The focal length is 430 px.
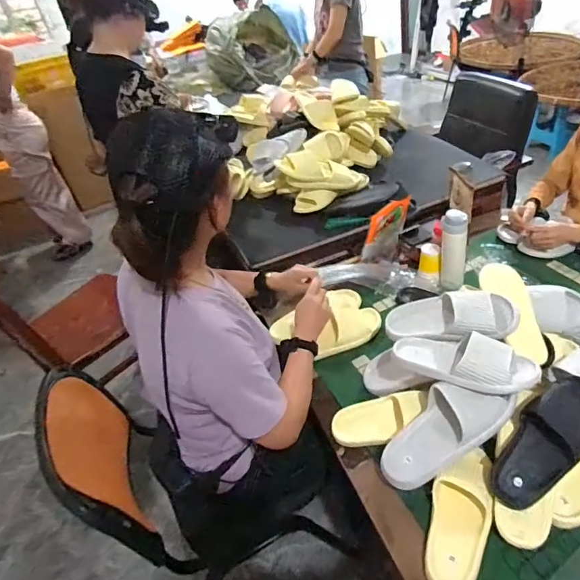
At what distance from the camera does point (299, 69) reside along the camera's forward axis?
90.03 inches

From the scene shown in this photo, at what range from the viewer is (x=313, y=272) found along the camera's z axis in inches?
42.53

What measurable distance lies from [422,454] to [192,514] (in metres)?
0.533

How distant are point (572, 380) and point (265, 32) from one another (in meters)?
2.485

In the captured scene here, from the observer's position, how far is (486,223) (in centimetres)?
137.4

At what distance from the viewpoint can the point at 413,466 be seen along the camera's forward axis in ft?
2.349

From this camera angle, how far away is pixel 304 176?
1271mm

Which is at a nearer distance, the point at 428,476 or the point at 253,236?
the point at 428,476

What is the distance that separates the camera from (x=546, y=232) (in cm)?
110.5

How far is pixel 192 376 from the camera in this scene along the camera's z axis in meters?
0.783

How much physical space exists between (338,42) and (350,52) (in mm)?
99

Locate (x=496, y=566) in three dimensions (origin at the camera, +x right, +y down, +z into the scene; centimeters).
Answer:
(31.2, 41.4, 62.0)

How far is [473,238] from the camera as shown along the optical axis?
1302mm

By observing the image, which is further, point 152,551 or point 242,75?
point 242,75

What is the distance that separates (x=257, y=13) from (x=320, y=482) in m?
2.370

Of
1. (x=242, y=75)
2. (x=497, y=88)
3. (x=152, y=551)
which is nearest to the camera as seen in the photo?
(x=152, y=551)

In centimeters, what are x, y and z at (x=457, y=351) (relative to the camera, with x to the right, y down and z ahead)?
(31.8, 11.4, 77.3)

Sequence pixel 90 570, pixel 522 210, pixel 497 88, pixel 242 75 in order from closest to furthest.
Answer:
1. pixel 522 210
2. pixel 90 570
3. pixel 497 88
4. pixel 242 75

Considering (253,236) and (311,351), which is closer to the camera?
(311,351)

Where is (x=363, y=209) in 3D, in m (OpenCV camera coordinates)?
(0.221, -0.238, 1.237)

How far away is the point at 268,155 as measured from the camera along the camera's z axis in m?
1.447

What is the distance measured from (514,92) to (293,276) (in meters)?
1.220

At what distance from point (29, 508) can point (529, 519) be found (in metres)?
1.469
